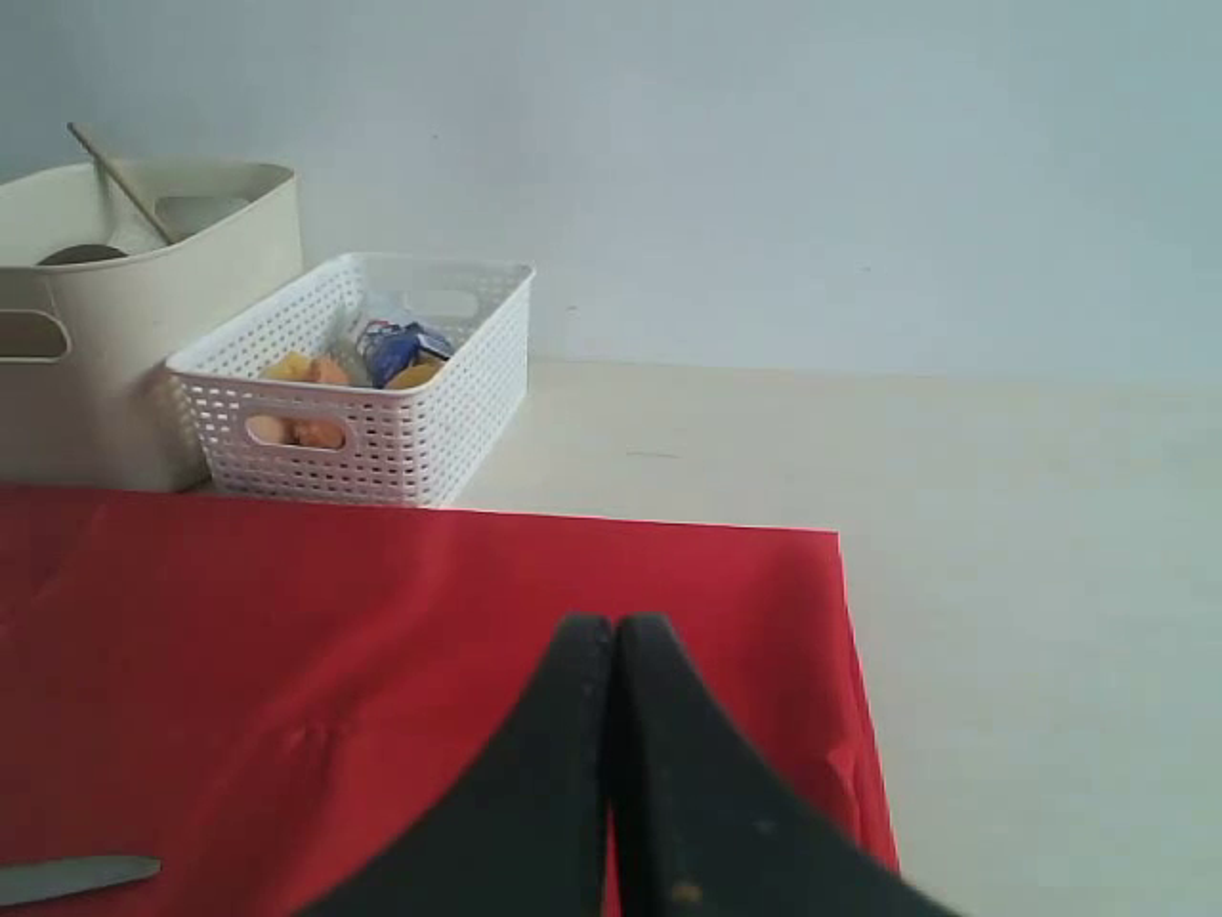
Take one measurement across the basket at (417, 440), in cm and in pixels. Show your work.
Actual span ≈ 22.5 cm
Edge pixels: (168, 366), (525, 389)
Span in the image = √((525 - 168)² + (389 - 366)²) = 358 px
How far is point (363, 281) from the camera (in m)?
0.678
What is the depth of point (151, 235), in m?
0.690
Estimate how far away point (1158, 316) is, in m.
0.642
